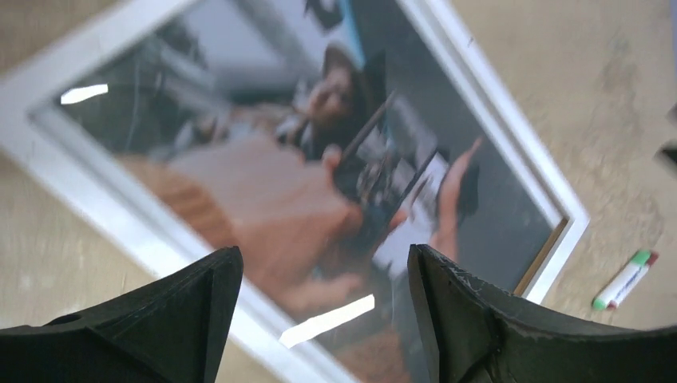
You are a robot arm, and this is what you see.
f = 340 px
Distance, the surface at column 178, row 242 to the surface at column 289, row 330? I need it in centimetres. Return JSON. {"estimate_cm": 10.9}
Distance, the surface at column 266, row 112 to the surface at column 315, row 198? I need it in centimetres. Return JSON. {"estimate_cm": 7.9}
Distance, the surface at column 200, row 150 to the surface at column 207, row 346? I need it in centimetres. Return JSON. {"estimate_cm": 17.4}
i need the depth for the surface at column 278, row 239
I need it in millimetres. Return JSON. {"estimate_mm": 273}
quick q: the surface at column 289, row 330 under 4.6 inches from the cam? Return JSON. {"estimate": false}
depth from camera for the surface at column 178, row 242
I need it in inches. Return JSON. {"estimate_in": 9.6}
